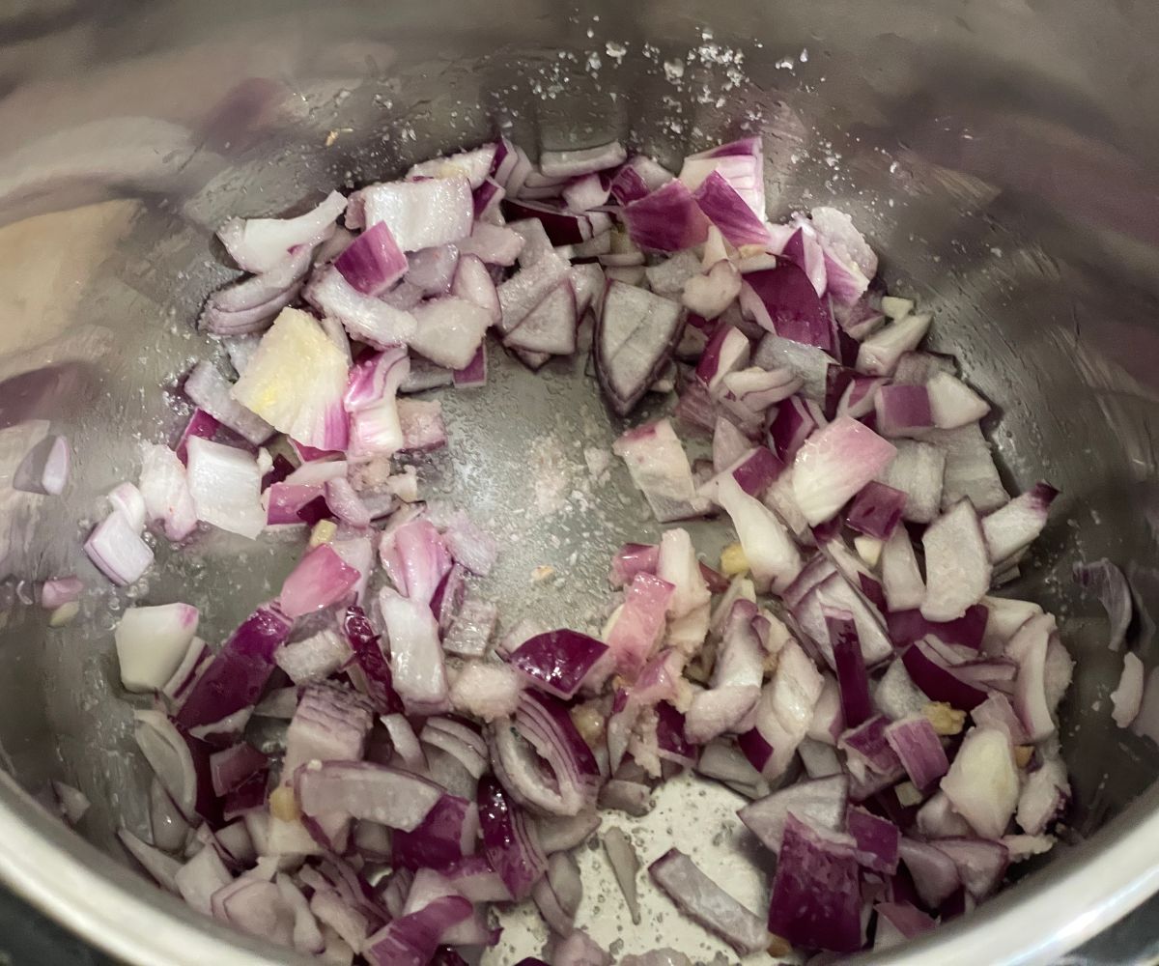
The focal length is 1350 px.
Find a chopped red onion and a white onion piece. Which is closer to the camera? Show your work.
Chopped red onion: pixel (366, 793), depth ≈ 26.5 cm
White onion piece: pixel (278, 235), depth ≈ 30.8 cm
Comparison: 26.5 < 30.8
Closer to the camera: chopped red onion
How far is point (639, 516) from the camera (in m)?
0.31
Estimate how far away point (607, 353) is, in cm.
31.3
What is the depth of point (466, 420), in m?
0.32
